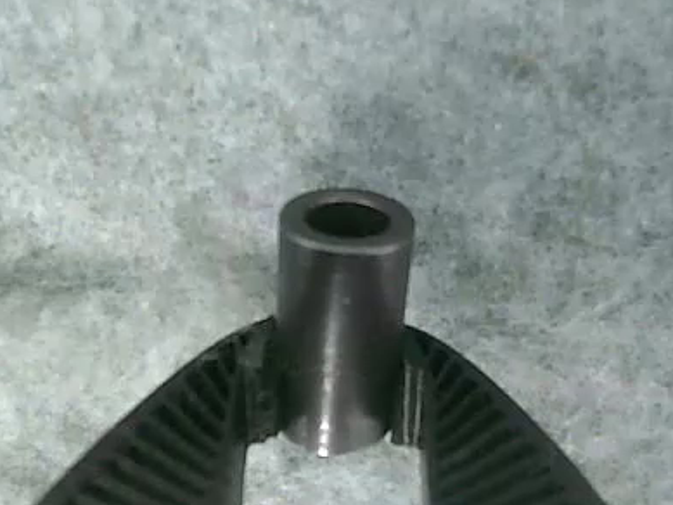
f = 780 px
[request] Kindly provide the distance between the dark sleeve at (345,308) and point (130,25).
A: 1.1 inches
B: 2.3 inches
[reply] B
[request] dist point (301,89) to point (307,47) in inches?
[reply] 0.3 inches
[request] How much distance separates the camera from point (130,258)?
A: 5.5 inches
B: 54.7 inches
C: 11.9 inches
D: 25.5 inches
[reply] A
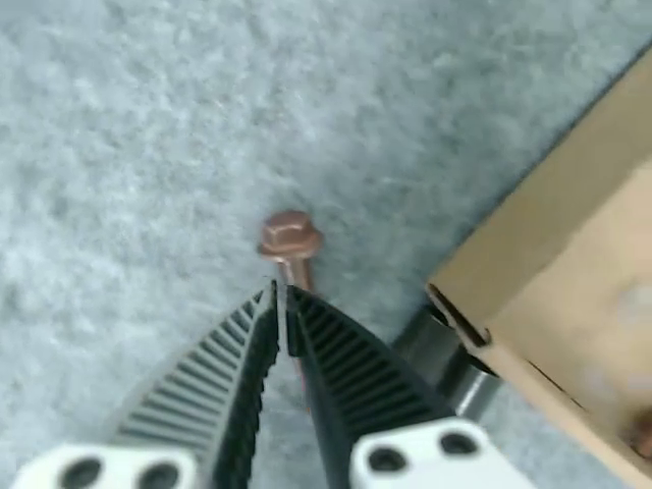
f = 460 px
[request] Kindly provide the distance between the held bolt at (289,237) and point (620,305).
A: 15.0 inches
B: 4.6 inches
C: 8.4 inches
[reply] B
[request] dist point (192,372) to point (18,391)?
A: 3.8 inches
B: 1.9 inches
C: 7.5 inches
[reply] A
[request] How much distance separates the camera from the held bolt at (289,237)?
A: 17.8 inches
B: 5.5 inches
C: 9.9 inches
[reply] B
